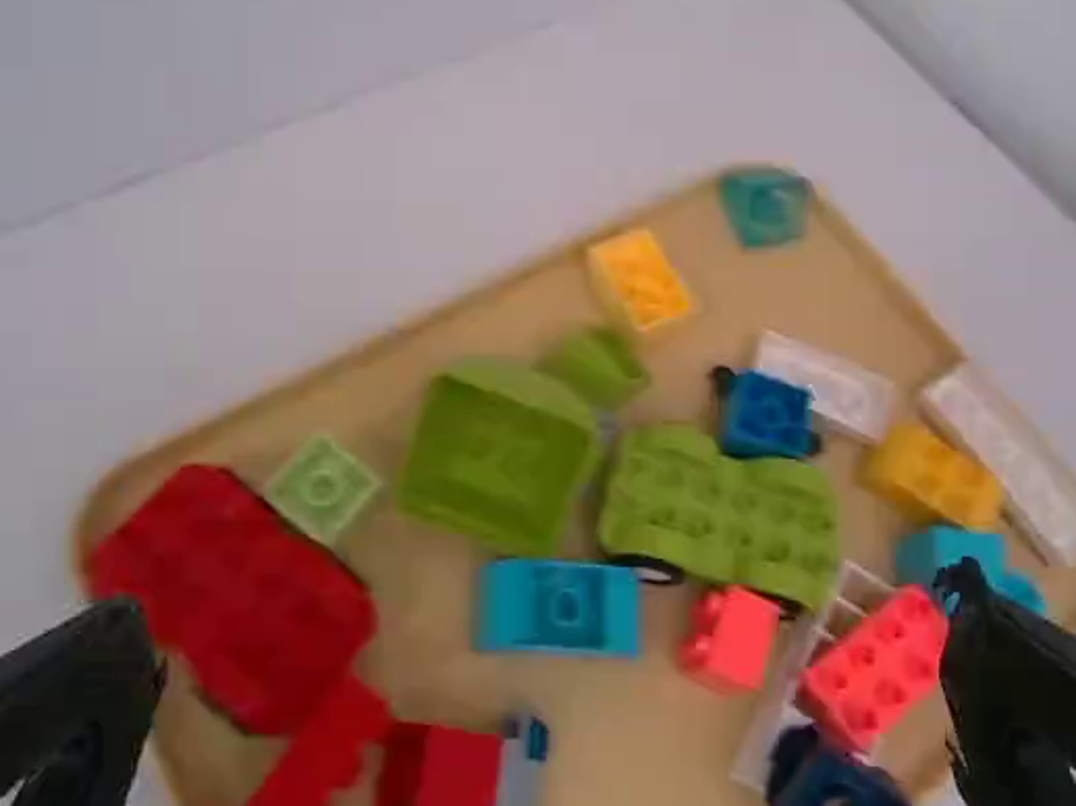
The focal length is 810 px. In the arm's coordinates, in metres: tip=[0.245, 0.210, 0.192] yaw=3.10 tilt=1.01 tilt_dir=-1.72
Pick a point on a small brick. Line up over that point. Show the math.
Small brick: at (642, 281)
Where the gripper would land: (451, 759)
Offset right in the picture ≈ 0.075 m
Offset up in the picture ≈ 0.194 m
Picture right, in the arm's axes = (cos(yaw), sin(yaw)) = (cos(3.10), sin(3.10)) = (-0.999, 0.042)
Picture up, in the arm's axes = (-sin(yaw), cos(yaw)) = (-0.042, -0.999)
Move = offset right × picture right + offset up × picture up = 0.075 × (-0.999, 0.042) + 0.194 × (-0.042, -0.999) = (-0.083, -0.191) m
New position = tip + move = (0.245, 0.210) + (-0.083, -0.191) = (0.162, 0.019) m
Distance to move = √((-0.083)² + (-0.191)²) = 0.208 m
Lined up to begin with (within 0.02 m)? 0.208 ≥ 0.02, so no
